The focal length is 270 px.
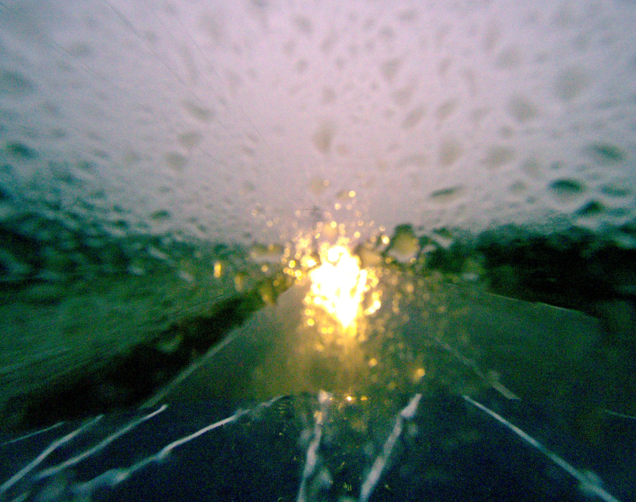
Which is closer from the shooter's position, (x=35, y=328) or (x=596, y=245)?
(x=596, y=245)

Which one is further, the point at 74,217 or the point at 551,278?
the point at 74,217

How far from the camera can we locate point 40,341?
638 inches

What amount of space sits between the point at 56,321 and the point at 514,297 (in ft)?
96.2

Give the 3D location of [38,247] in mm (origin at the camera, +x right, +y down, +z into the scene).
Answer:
(-49597, -573, 50744)

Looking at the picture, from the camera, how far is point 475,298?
9.46m

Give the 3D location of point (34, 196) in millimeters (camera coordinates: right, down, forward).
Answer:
(-53087, -10226, 53731)

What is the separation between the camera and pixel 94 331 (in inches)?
719

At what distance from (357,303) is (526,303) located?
5226 mm

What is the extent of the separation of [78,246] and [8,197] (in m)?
13.5

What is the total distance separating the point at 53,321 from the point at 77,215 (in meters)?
47.6

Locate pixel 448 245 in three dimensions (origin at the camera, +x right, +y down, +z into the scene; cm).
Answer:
(2426, -90, 4890)

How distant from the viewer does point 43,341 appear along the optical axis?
53.5 feet

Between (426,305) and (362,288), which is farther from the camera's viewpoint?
(362,288)

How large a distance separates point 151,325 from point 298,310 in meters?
15.4

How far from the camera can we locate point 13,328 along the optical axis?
19.4 metres

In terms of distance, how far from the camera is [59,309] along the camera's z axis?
26088mm

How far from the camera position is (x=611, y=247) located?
16.6m

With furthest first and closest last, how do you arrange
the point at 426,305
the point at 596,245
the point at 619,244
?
the point at 596,245
the point at 619,244
the point at 426,305

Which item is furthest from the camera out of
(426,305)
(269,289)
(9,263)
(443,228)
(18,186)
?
(18,186)

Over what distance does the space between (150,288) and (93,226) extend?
29027mm

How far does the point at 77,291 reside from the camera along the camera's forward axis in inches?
1537

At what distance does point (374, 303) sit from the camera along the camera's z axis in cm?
879
